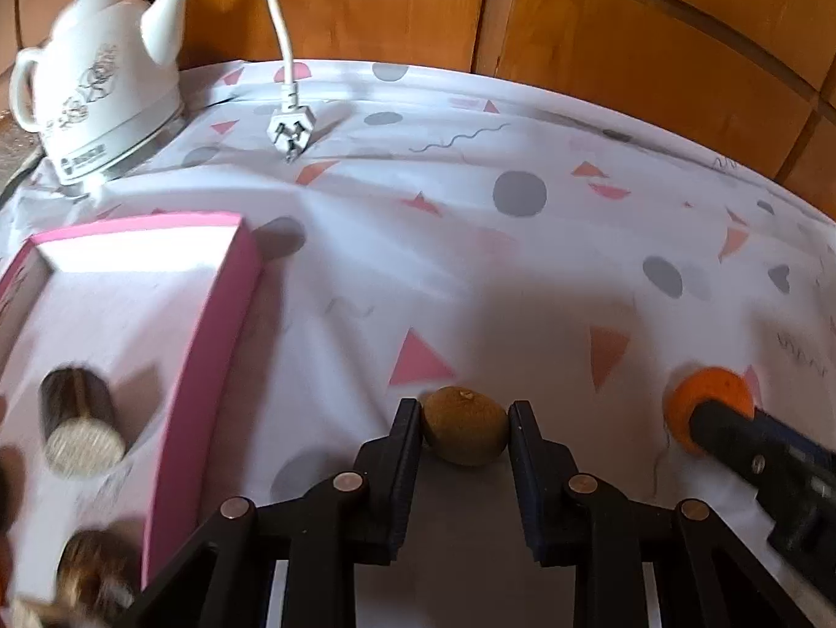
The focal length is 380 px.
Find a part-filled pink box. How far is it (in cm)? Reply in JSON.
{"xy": [221, 325], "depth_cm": 11.4}
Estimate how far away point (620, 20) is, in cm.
24.1
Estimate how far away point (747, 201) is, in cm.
29.8
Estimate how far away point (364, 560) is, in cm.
6.4
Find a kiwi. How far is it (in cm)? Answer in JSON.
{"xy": [464, 425], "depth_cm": 10.5}
